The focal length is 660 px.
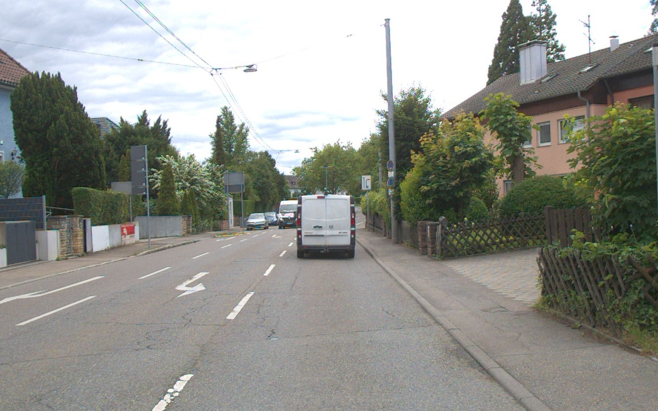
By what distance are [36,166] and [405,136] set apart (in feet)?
52.9

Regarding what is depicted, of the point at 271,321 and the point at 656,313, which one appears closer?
the point at 656,313

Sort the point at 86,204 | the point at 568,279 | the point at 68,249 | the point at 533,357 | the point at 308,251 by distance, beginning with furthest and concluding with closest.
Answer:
the point at 86,204 → the point at 68,249 → the point at 308,251 → the point at 568,279 → the point at 533,357

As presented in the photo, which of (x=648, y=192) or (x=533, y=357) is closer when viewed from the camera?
(x=533, y=357)

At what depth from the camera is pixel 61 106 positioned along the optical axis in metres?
28.6

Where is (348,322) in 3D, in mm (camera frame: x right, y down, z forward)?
(269, 1520, 8951)

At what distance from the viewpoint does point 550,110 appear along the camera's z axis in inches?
1257

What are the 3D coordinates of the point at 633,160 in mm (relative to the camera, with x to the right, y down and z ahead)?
(3561, -499, 7641)

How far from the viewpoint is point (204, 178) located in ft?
159

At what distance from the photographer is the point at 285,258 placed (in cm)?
2075

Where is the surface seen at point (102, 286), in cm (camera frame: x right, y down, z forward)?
(-477, 164, 1391)

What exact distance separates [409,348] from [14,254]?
16.4 metres

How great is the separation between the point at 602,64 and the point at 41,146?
26.4 m

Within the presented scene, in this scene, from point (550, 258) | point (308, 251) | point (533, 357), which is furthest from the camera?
point (308, 251)

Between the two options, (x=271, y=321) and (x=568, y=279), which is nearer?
(x=568, y=279)

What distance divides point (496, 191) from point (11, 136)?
24118mm

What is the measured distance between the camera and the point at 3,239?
63.8ft

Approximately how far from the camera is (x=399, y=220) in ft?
86.3

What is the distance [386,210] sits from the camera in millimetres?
30107

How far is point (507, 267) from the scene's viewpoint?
578 inches

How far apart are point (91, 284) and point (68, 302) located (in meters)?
3.36

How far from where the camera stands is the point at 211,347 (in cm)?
729

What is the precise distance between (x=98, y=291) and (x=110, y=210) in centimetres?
1526
